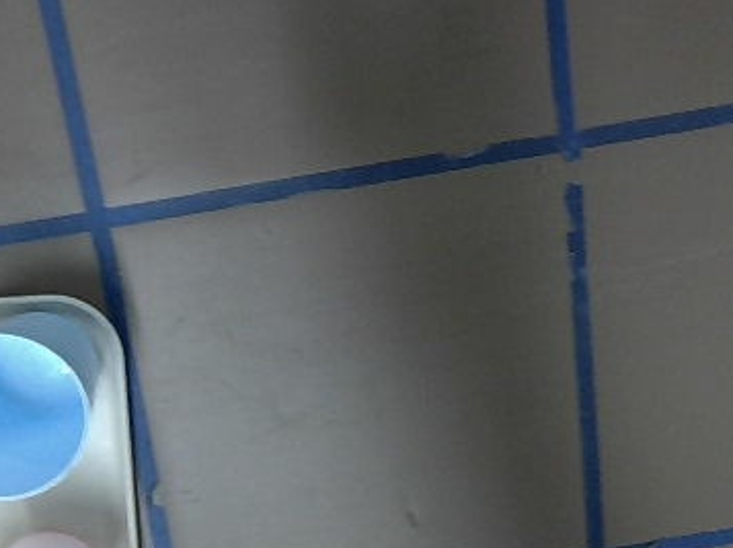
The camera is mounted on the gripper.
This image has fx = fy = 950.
Find the depth of the surface at (152, 364). Answer in cm.
=> 49.2
So how far away from us is the surface at (460, 296) in this picture? Answer in cm.
=> 50.4
what is distance of the surface at (95, 438) to the camera
Answer in cm.
=> 49.1
Has the surface at (658, 407) got more than 40 centimeters of space between it and the camera? Answer yes or no.
=> yes
how far away is the surface at (378, 298) from the camera in this shot
Answer in cm.
=> 49.9
Distance of the surface at (37, 360) relative to the surface at (460, 296)? Answer in cm.
=> 22.0
